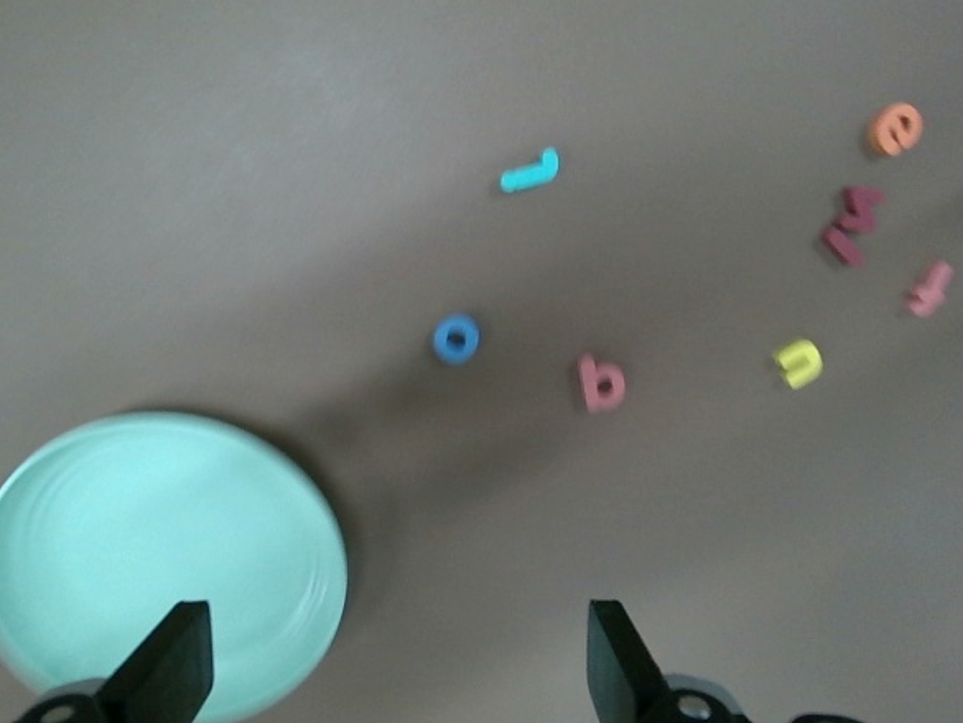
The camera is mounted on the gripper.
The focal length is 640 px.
> Tell me whether the jaws would still fall short of the dark red foam letter at (853, 226) once pushed 4 in along their axis. Return a boolean.
true
> Need the vertical delta between the gripper's pointing axis and the dark red foam letter at (853, 226) in tool coordinates. Report lengths in inches. Number only. Use signs: + is up.
+5.1
> Left or right: where is the dark red foam letter at (853, 226) relative to the jaws?
right
